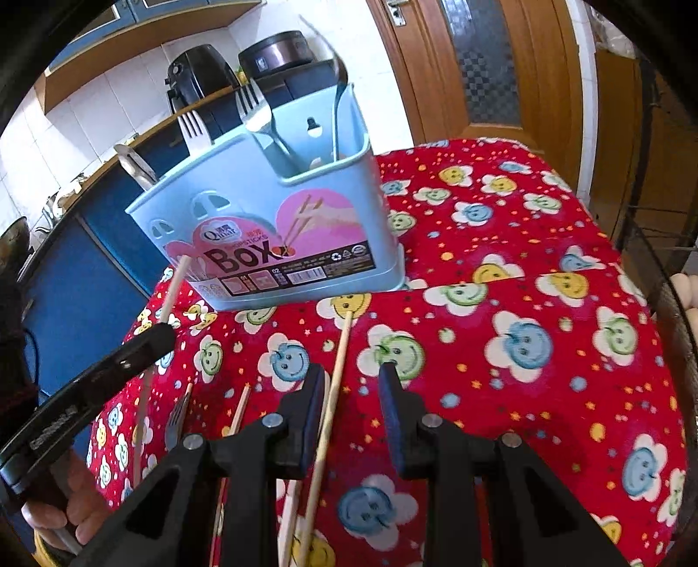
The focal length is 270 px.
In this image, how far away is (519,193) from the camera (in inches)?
8.28

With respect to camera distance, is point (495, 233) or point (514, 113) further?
point (514, 113)

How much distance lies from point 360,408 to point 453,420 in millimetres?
51

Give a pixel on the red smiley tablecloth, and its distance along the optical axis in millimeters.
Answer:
(523,350), 121 millimeters

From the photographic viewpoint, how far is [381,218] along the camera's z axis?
0.157 meters

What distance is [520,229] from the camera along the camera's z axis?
0.607 ft

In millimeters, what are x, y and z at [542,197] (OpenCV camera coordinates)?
(186, -102, 195)

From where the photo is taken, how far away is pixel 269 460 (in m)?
0.063

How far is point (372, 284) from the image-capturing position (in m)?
0.187

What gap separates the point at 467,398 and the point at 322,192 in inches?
5.19

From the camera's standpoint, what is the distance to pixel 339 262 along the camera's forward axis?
17.3 cm

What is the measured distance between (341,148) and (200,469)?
18.9 cm

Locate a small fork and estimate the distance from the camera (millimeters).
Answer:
(177, 418), 168 millimeters

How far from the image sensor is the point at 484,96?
0.800m

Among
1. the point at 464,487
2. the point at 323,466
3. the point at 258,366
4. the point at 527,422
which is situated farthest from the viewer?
the point at 258,366

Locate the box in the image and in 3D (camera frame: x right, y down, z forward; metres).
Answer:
[270, 245], at (-0.050, -0.036, 0.159)

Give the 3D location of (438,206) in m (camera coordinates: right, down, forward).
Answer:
(0.087, -0.094, 0.240)

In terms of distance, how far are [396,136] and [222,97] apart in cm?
90.7

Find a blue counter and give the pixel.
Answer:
(88,282)

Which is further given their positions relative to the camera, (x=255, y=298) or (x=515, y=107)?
(x=515, y=107)

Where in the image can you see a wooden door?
(479, 65)

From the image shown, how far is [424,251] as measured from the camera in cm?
21.0

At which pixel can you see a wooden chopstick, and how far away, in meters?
[342,353], 0.161 meters
